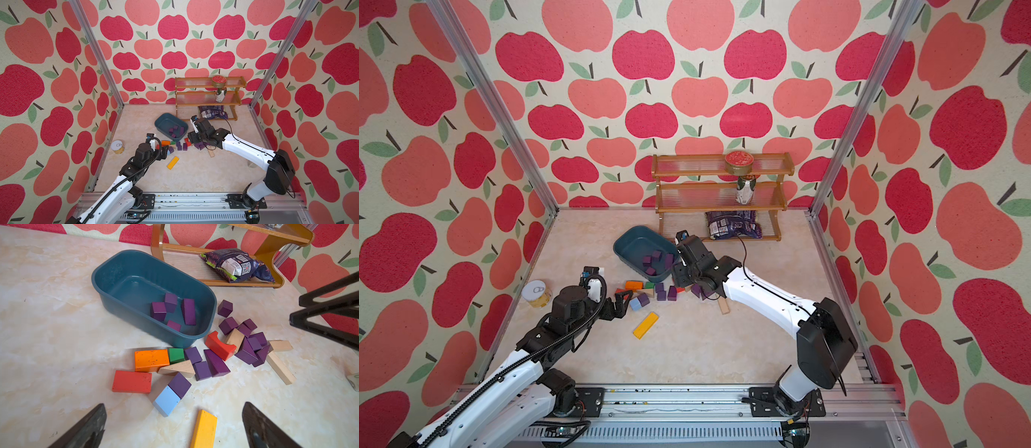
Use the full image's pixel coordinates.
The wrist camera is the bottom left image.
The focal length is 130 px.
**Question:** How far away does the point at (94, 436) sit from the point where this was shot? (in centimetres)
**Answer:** That's 8.1 centimetres.

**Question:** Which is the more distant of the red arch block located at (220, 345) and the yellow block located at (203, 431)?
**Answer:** That's the red arch block.

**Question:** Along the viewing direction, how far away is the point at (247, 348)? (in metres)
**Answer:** Around 0.312 metres.

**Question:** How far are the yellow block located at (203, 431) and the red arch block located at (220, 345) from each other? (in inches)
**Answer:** Best guess: 5.8 inches.

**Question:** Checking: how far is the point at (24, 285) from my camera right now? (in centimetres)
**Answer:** I'd estimate 25.3 centimetres.

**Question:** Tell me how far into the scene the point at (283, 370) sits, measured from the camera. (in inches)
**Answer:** It's 13.1 inches away.

